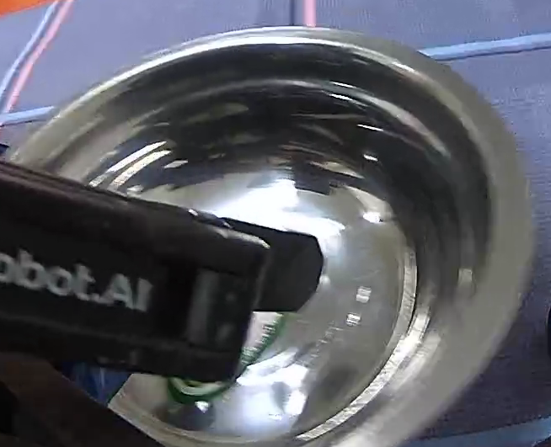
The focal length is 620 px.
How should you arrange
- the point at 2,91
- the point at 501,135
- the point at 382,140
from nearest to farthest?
the point at 501,135 → the point at 382,140 → the point at 2,91

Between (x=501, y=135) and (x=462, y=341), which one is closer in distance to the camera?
(x=462, y=341)

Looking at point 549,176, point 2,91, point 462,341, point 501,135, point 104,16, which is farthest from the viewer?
point 104,16

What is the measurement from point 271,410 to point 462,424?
0.04 m

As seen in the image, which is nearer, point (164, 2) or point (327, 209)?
point (327, 209)

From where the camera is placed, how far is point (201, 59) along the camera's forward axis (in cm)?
17.0

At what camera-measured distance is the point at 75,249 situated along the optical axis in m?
0.07

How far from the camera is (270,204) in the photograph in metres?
0.17

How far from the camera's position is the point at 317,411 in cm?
13.7

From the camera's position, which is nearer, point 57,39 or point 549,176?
point 549,176

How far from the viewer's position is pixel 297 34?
164 mm

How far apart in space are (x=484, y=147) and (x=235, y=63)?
0.07m

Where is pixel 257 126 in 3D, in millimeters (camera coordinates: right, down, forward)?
(-5, -27, 174)

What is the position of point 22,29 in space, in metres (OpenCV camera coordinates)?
(-0.151, -0.108, 0.337)

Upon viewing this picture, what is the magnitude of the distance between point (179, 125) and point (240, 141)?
0.02m

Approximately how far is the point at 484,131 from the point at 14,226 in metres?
0.10

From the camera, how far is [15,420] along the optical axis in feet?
0.27

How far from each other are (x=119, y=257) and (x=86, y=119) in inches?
4.47

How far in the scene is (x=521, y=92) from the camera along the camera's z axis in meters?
0.21

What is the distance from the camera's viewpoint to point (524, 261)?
108 millimetres

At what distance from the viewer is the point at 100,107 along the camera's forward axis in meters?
0.17

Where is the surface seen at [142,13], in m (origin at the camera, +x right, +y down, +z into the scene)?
(-0.071, -0.107, 0.312)

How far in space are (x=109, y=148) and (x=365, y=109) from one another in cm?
7.2
